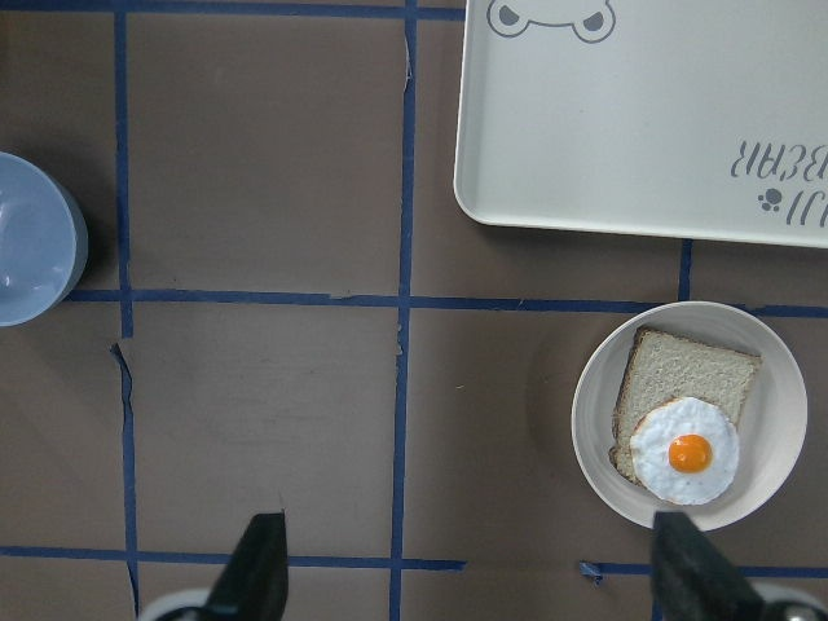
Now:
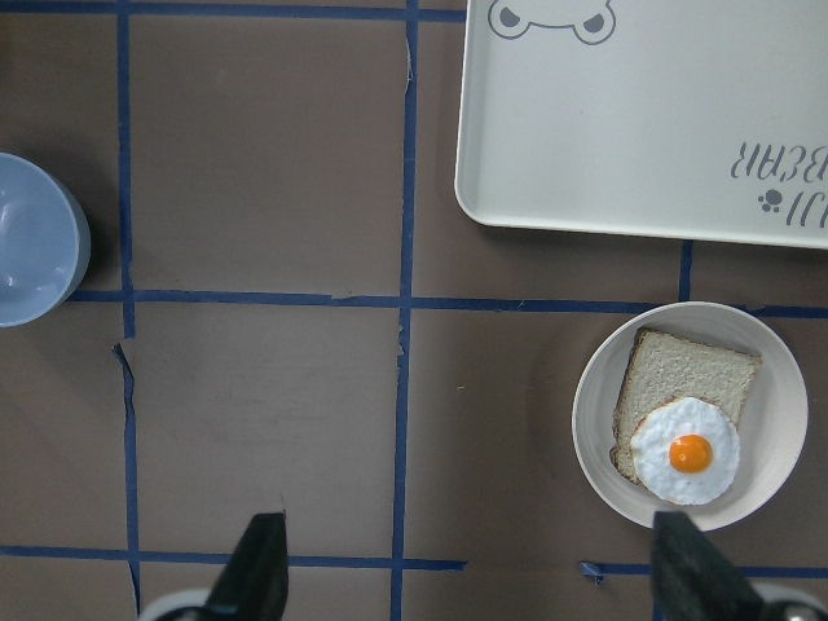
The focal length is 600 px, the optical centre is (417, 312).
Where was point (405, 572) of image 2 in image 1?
[404, 572]
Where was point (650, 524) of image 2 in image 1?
[649, 524]
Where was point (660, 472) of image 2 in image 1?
[659, 472]
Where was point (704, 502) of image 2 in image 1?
[703, 502]
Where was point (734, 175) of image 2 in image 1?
[734, 174]
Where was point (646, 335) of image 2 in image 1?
[645, 335]
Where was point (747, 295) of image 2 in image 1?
[746, 294]
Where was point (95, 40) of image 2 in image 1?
[92, 39]
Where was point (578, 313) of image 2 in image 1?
[578, 313]
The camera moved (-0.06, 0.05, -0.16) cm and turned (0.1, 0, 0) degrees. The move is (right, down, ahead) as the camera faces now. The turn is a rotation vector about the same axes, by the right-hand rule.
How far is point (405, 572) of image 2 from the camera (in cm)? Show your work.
Match in image 1: (404, 572)
Lens distortion: small
Without the rotation = (404, 572) rotated by (-0.1, 0, 0) degrees = (404, 573)
Parallax in x = 404 - 405 = -1 px, too small to triangulate
Depth by eye ≈ 54.3 cm
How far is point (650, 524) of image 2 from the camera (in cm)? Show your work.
Match in image 1: (649, 524)
Lens distortion: small
Without the rotation = (649, 524) rotated by (-0.1, 0, 0) degrees = (649, 525)
Parallax in x = 649 - 650 = -1 px, too small to triangulate
Depth by eye ≈ 51.1 cm
